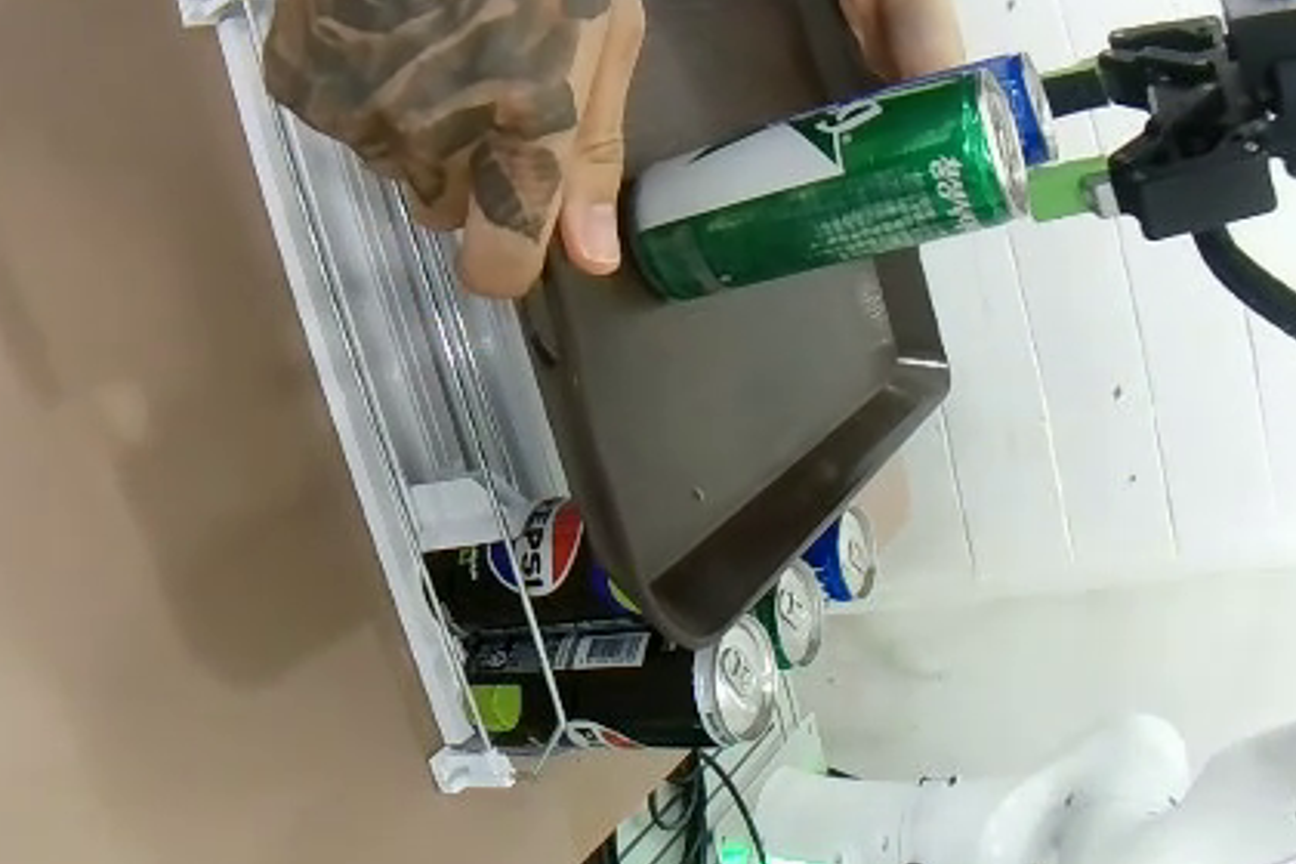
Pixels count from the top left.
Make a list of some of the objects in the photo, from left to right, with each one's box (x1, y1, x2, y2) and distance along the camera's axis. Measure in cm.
1. black soda can: [426, 497, 639, 633], 44.5 cm
2. black soda can: [466, 617, 778, 750], 45.2 cm
3. blue soda can: [802, 509, 876, 602], 56.6 cm

